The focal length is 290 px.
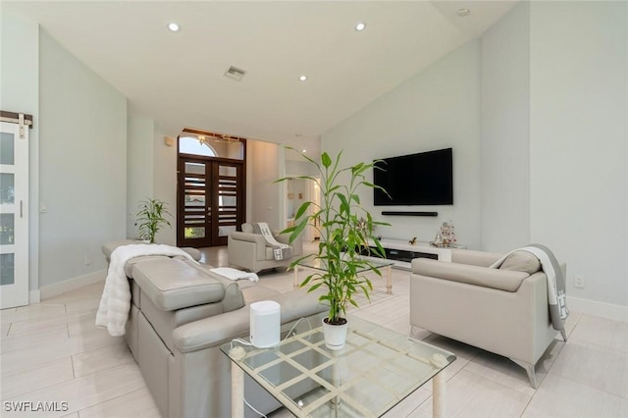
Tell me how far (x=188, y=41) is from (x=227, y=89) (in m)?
1.05

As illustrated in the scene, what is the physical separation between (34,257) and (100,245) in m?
0.93

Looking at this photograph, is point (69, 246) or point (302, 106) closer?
point (69, 246)

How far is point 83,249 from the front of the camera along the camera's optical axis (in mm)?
3865

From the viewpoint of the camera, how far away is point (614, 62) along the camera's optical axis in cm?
274

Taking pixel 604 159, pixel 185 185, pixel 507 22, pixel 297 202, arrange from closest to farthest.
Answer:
pixel 604 159 < pixel 507 22 < pixel 185 185 < pixel 297 202

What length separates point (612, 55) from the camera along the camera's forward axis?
9.02ft

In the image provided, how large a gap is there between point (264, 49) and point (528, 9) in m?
3.10

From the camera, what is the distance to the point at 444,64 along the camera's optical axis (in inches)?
178

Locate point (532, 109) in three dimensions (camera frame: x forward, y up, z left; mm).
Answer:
(3186, 1097, -2405)

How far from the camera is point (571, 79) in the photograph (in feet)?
9.66

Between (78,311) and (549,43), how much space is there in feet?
18.4

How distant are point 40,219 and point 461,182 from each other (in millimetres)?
5482

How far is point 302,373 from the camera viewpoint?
1137 millimetres

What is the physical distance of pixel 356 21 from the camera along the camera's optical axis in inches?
143

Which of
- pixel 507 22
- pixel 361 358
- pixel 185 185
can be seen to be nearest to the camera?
pixel 361 358

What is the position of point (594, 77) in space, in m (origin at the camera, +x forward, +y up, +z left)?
(2.84, 1.29, -2.75)

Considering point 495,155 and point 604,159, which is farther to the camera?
point 495,155

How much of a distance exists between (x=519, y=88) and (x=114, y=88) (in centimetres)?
546

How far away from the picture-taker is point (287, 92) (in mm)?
4863

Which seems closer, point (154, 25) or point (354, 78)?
point (154, 25)

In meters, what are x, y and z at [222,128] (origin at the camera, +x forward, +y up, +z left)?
(5.70, 1.60, 1.81)

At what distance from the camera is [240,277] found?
2.49 metres
